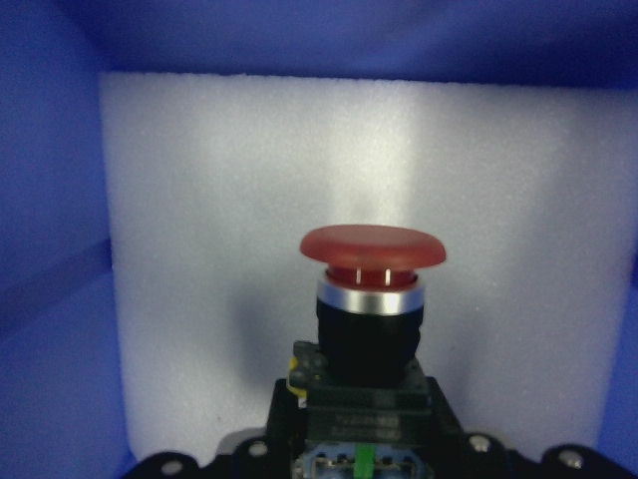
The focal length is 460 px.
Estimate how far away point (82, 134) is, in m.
0.14
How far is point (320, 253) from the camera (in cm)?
12.7
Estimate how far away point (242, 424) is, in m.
0.17
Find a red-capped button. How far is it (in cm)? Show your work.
Position in the image: (375, 256)
Opposite edges: (305, 254), (444, 258)
Size in the image = √((444 - 305)² + (258 - 254)²) = 139 px
Real size ≈ 4.0 cm
Distance = focal length × real size / size in the image = 460 × 4.0 / 139 = 13.2 cm
